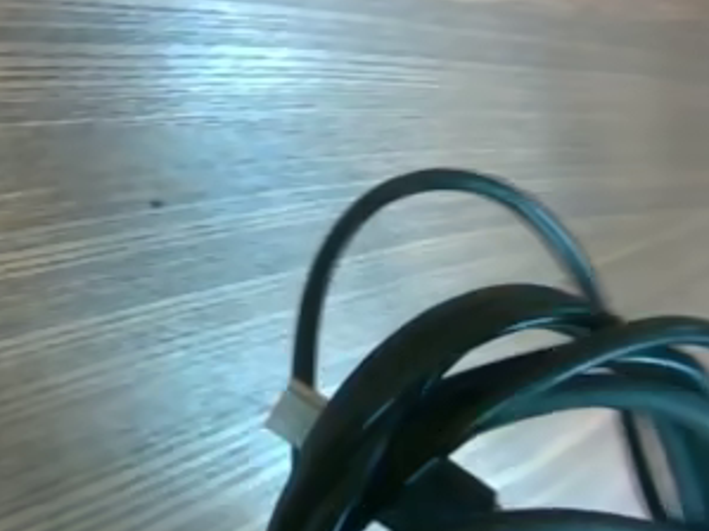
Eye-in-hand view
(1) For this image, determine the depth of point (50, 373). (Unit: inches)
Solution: ~7.1 inches
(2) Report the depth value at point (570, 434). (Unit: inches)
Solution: ~18.0 inches
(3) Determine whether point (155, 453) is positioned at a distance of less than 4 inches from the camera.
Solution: no
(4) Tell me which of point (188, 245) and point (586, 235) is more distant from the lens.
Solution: point (586, 235)
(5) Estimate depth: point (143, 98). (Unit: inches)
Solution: ~7.2 inches
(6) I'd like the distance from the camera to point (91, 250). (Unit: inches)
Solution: ~7.1 inches
